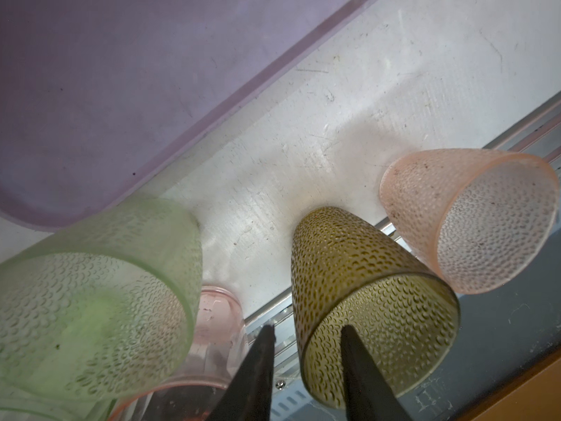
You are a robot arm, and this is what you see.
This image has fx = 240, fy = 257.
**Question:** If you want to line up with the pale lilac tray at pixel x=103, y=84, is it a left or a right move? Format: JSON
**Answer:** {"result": "left"}

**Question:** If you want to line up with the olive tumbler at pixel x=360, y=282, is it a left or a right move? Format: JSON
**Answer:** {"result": "right"}

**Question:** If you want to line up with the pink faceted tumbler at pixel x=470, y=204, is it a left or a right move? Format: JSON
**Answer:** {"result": "right"}

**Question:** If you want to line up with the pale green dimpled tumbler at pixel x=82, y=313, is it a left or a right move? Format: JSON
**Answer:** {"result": "left"}

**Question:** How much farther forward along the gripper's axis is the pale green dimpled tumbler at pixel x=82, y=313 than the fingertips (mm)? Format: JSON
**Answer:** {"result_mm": 26}

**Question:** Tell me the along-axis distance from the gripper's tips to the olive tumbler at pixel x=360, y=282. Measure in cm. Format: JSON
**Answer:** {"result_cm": 0.8}

